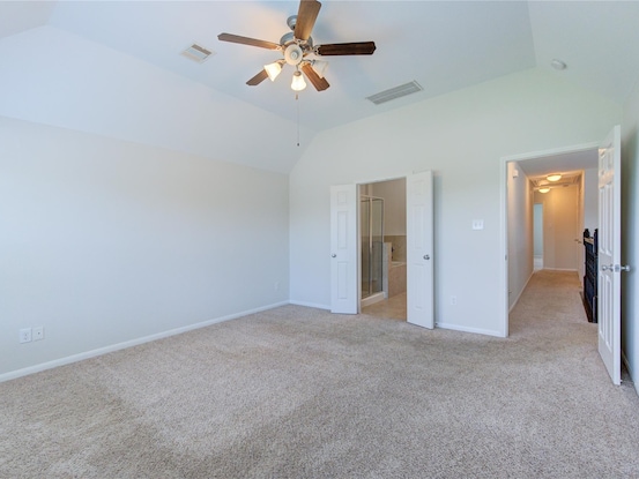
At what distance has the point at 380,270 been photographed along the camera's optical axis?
20.6ft

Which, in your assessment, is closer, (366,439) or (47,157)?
(366,439)

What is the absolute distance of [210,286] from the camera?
440 cm

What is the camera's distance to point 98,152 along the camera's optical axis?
10.6 feet

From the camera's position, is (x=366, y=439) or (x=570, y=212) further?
(x=570, y=212)

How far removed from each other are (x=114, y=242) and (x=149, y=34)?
2157 mm

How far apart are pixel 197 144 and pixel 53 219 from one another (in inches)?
73.4

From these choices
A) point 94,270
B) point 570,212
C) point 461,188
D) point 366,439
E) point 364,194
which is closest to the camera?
point 366,439

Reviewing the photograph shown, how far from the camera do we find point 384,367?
9.56 feet

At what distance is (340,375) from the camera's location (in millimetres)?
2744

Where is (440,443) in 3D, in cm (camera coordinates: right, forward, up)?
(70, 187, -120)

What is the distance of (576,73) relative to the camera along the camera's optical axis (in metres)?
3.05

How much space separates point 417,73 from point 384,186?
13.8 ft

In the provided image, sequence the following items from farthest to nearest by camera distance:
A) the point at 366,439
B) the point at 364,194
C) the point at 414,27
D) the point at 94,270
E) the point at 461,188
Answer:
the point at 364,194, the point at 461,188, the point at 94,270, the point at 414,27, the point at 366,439

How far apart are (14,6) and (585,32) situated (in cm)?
400

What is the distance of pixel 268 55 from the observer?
293 cm

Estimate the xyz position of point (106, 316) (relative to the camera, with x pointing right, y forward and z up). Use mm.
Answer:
(-2366, 3296, -858)

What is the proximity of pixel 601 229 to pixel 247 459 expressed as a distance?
3660 millimetres

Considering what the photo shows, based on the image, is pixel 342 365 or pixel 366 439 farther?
pixel 342 365

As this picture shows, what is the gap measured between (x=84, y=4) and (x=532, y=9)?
329cm

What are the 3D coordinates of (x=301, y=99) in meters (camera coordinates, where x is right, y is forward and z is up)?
(-0.25, 3.99, 1.80)

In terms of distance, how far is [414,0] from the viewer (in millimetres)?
2328

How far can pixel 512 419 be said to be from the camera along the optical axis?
2.12 metres
